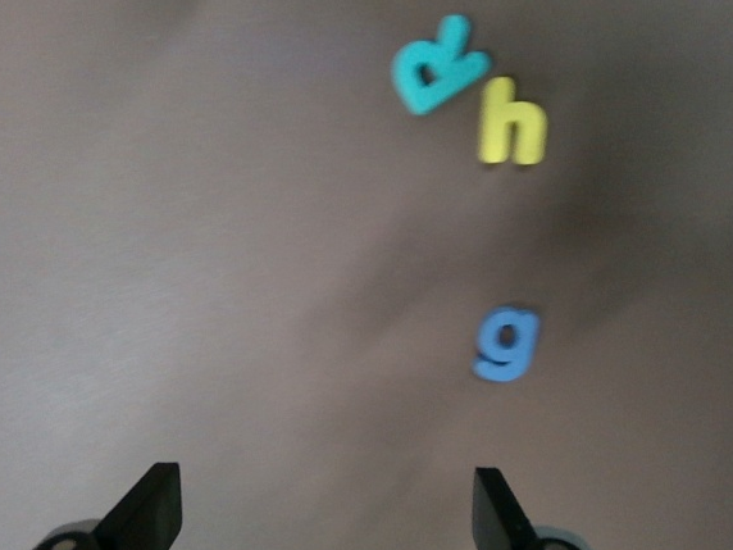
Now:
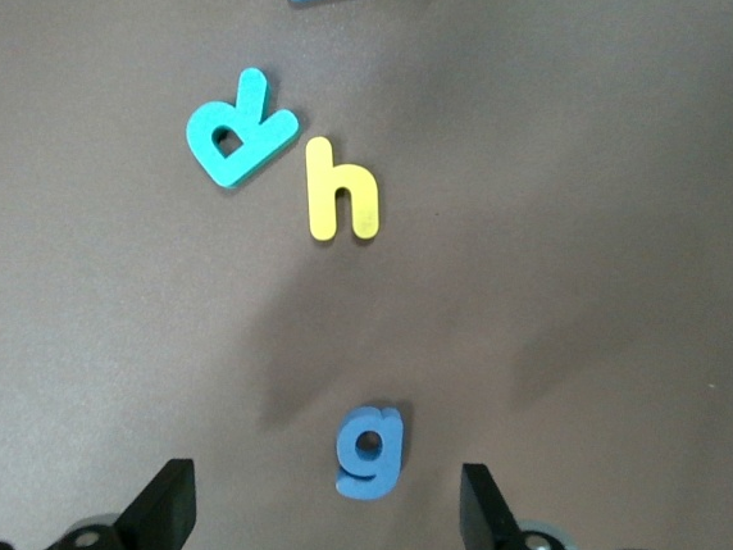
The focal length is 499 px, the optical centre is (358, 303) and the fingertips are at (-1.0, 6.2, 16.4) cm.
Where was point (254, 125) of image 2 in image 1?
[450, 62]
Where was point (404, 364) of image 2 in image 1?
[543, 273]
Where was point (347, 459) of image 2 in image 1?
[487, 347]
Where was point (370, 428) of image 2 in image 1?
[510, 322]
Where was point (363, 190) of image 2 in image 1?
[532, 124]
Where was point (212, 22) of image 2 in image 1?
out of view
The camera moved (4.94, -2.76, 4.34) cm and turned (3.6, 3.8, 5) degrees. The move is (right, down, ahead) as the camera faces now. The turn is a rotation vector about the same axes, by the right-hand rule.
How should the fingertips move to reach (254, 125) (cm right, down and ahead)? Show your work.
Same point in image 1: (450, 62)
Lens distortion: small
Without the rotation = (450, 62) rotated by (-3.6, -3.8, -5) degrees = (395, 96)
Parallax in x = 395 - 254 = 141 px
Pixels from centre = 395 - 358 = 37 px
Depth = (focal length × move right - pixels from centre × move ahead) / parallax = (499 × 4.94 - 37 × 4.34) / 141 = (2465.06 - 160.58) / 141 = 2304.48 / 141 = 16.3 cm
Right of the camera = (x - centre x) × depth / focal length = (254 - 358) × 16.3 / 499 = -3.4 cm
Down from the camera = (y - centre y) × depth / focal length = (125 - 303) × 16.3 / 499 = -5.8 cm
From the fingertips = (right, down, depth) - fingertips = (-3.4, -5.8, 16.3) - (-1.0, 6.2, 16.4) = (-2.4, -12.0, -0.1) cm
Would closing now pinch that exact spot? no
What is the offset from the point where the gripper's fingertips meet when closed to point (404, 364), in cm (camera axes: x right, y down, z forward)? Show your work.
Same point in image 1: (543, 273)
Lens distortion: small
Without the rotation = (543, 273) rotated by (-3.6, -3.8, -5) degrees = (504, 290)
Parallax in x = 504 - 404 = 100 px
Pixels from centre = 504 - 358 = 146 px
Depth = (focal length × move right - pixels from centre × move ahead) / parallax = (499 × 4.94 - 146 × 4.34) / 100 = (2465.06 - 633.64) / 100 = 1831.42 / 100 = 18.3 cm
Right of the camera = (x - centre x) × depth / focal length = (404 - 358) × 18.3 / 499 = 1.7 cm
Down from the camera = (y - centre y) × depth / focal length = (364 - 303) × 18.3 / 499 = 2.2 cm
From the fingertips = (right, down, depth) - fingertips = (1.7, 2.2, 18.3) - (-1.0, 6.2, 16.4) = (2.7, -4.0, 1.9) cm
Would closing now pinch that exact spot? no
